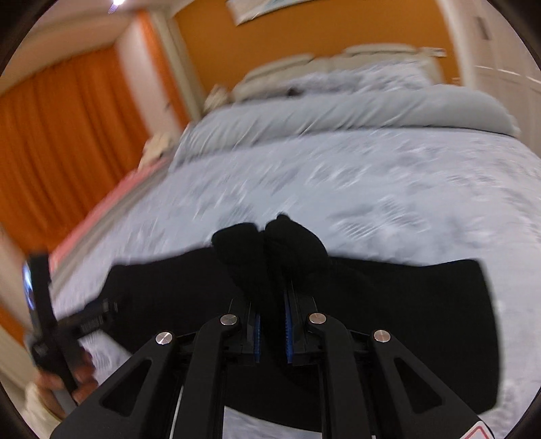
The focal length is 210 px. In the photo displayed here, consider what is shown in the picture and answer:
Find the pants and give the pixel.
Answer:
(271, 250)

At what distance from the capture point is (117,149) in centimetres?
178.1

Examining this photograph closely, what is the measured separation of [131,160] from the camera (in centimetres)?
196.4

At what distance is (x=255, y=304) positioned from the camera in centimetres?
8.9

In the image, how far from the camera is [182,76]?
1635 mm

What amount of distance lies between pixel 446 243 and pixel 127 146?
2702mm

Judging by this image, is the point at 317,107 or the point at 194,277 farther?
the point at 317,107

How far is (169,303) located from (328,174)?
0.417 metres

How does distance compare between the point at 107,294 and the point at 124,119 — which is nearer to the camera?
the point at 107,294

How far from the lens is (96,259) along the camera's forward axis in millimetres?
543

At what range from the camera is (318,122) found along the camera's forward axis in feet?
2.468

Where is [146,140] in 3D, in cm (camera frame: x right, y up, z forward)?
(-154.0, 106.0, 207.9)

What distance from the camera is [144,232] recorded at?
553 millimetres

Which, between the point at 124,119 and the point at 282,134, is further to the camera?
the point at 124,119

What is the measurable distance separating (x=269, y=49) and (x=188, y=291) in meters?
2.114

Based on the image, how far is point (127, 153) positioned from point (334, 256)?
255.4cm

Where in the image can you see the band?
(406, 304)

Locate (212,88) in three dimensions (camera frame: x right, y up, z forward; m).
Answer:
(-0.672, 1.567, 1.931)

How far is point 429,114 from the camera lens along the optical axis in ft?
1.676
